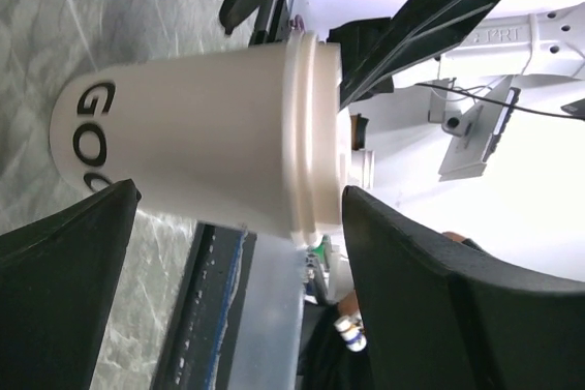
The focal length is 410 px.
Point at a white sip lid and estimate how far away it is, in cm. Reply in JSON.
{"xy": [317, 133], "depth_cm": 13.3}
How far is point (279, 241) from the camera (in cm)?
59.9
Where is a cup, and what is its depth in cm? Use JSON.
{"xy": [232, 139], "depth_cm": 13.9}
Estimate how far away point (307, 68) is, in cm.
13.5
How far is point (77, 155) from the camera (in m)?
0.17
